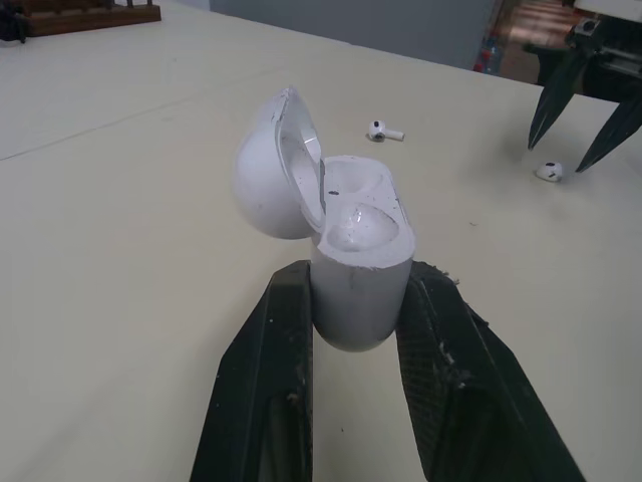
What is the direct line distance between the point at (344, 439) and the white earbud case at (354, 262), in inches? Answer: 1.8 inches
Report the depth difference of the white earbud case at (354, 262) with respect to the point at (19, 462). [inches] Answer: -1.2 inches
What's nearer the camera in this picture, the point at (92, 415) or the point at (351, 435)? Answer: The point at (351, 435)
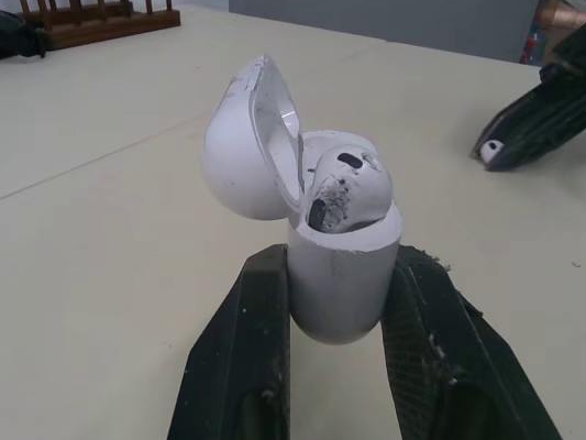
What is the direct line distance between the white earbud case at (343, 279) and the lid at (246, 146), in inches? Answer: 1.1 inches
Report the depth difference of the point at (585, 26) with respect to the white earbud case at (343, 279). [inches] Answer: 6.7 inches
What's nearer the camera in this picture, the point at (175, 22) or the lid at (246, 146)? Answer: The lid at (246, 146)
